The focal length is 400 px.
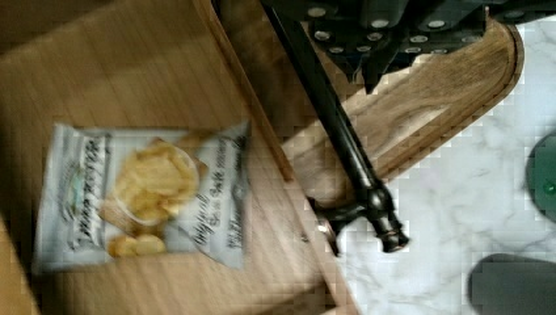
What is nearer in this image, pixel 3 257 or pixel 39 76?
pixel 3 257

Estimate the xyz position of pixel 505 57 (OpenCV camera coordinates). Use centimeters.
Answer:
(21.9, -9.5, 40.2)

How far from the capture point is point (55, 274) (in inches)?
14.62

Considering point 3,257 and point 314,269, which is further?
point 314,269

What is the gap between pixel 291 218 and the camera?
38.0cm

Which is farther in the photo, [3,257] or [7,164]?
[7,164]

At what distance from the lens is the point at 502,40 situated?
1.324 feet

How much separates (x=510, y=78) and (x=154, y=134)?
0.34 meters

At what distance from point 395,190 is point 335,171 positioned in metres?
0.07

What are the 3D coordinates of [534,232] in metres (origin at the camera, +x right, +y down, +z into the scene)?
(0.250, 0.079, 0.405)

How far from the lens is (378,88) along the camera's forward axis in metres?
0.40

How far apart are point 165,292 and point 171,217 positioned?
0.289 feet

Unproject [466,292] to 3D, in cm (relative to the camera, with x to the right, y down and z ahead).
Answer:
(18.0, 13.7, 40.1)

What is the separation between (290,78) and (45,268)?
281 mm

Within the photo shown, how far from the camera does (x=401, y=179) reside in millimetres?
408

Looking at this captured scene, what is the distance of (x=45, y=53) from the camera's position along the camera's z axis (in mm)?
392

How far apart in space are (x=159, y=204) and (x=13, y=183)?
0.523 ft

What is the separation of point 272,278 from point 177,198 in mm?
117

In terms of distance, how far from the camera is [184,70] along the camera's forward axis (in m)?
0.39

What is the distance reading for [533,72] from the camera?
413mm

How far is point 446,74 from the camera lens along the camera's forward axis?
0.40 m
